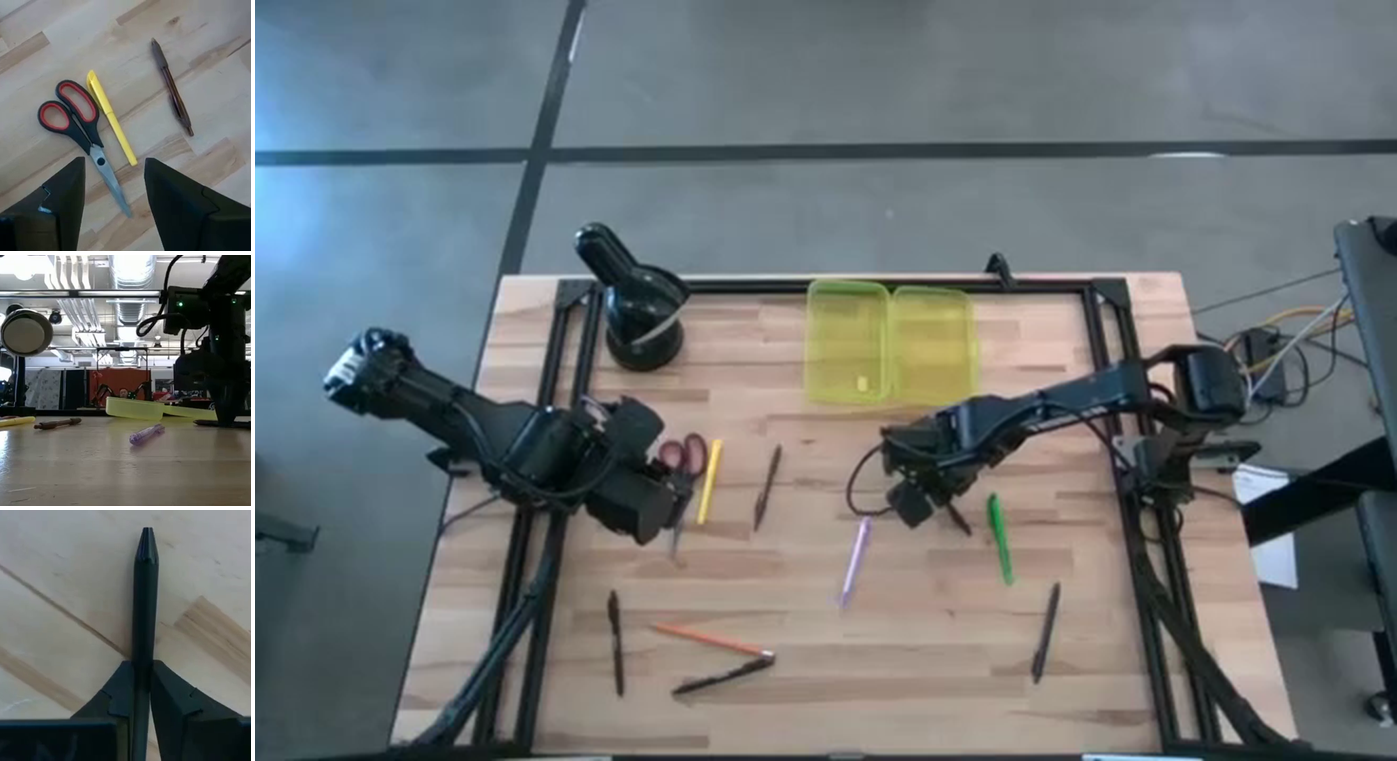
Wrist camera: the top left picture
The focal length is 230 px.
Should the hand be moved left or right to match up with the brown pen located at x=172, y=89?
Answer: Right.
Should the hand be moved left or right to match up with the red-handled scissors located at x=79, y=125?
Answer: Left.
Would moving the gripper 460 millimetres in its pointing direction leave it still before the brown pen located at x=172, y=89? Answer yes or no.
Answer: No.
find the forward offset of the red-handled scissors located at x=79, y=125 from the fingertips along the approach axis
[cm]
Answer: 18.5 centimetres.
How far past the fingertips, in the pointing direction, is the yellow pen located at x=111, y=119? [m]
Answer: 0.185 metres.
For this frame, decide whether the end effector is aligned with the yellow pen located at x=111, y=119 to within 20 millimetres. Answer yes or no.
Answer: No.
